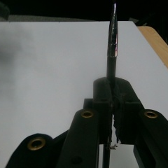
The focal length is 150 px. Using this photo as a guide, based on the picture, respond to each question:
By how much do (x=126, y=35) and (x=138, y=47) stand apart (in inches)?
2.27

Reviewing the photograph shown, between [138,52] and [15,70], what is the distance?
31.2 cm

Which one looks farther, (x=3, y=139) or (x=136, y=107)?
(x=3, y=139)

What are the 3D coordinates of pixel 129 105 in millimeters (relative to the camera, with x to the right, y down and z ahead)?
(23, 11, 74)

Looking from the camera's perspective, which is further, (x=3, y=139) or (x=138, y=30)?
(x=138, y=30)

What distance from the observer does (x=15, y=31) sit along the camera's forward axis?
15.25 inches

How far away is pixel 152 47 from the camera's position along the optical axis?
0.47m

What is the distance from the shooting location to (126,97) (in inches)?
3.09

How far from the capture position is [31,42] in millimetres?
373

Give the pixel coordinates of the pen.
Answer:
(112, 42)

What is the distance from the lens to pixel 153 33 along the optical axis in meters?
0.52

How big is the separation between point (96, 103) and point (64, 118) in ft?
0.68

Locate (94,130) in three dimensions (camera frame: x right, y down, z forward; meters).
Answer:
(0.005, 0.019, 0.062)

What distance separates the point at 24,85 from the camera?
304 millimetres

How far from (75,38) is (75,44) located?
25 millimetres

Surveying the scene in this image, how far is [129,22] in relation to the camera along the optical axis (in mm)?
496

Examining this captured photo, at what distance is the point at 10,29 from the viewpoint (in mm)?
390

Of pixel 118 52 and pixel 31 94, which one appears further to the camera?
pixel 118 52
